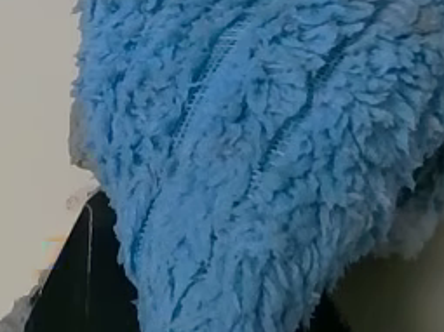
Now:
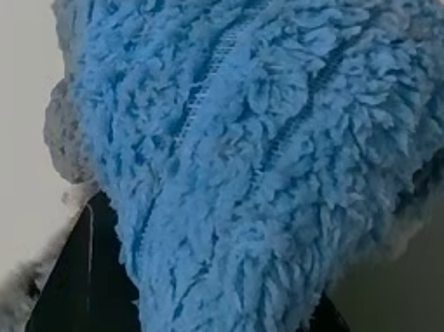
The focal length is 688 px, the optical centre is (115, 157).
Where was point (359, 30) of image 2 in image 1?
moved
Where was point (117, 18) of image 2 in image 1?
moved
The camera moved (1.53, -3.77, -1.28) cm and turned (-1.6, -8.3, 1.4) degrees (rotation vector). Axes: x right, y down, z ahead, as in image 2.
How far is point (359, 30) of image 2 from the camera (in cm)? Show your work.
In image 1: it moved, so can't triangulate
Estimated depth ~ 8.7 cm
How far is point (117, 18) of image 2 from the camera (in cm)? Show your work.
In image 1: it moved, so can't triangulate
Estimated depth ~ 9.7 cm
